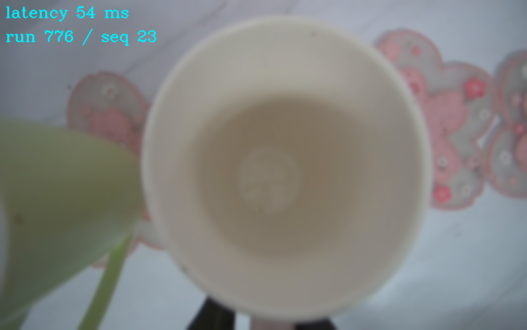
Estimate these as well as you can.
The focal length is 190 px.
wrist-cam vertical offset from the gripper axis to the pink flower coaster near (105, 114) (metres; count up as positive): 0.049
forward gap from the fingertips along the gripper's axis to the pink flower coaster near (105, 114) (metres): 0.100
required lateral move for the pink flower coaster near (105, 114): left
